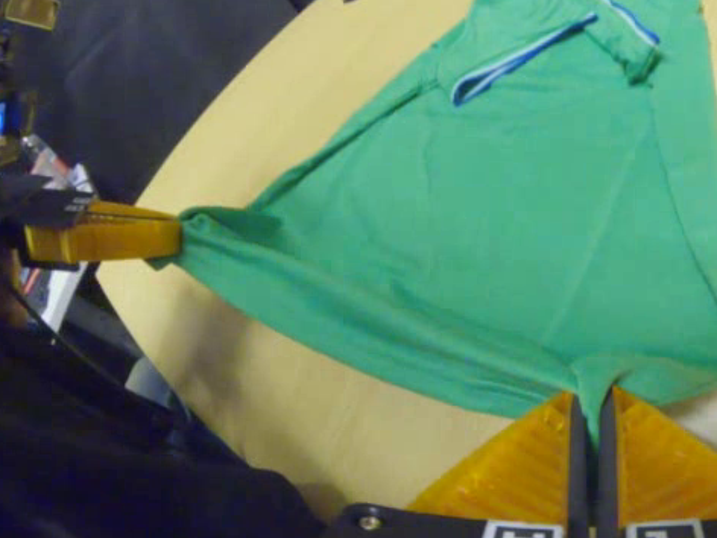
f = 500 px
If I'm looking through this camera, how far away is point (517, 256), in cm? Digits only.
25.5

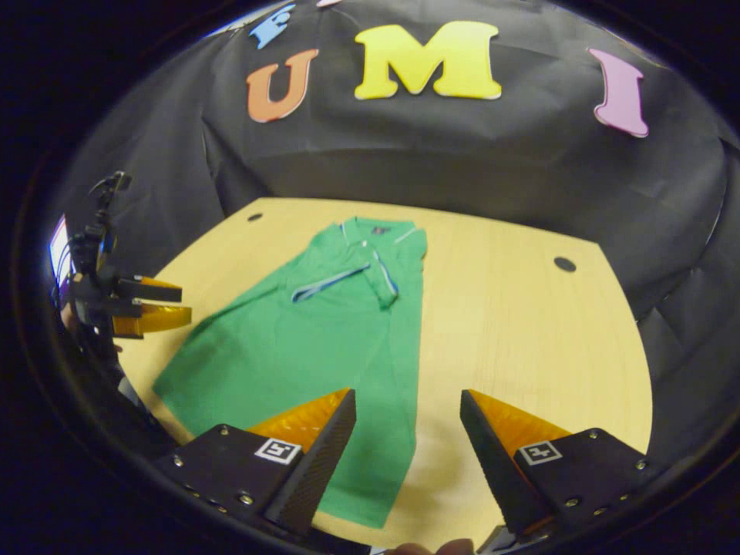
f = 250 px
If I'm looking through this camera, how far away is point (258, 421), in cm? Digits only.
21.8

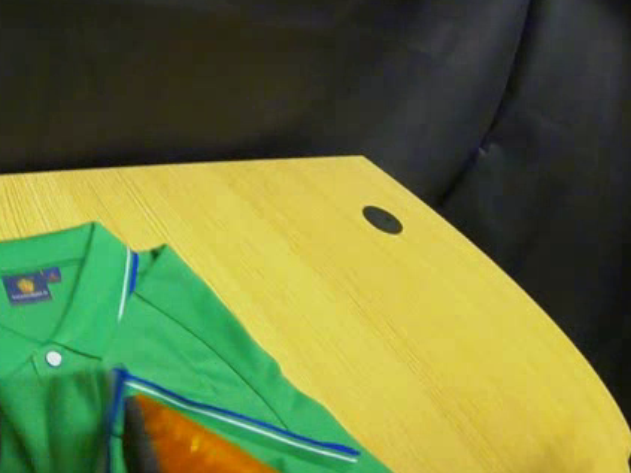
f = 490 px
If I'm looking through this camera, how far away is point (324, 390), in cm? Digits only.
29.1

